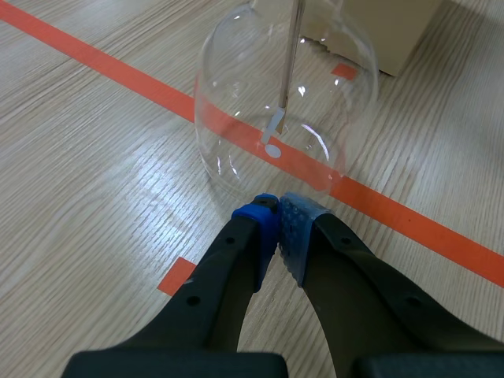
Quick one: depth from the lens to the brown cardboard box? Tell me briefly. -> About 23.1 centimetres from the camera.
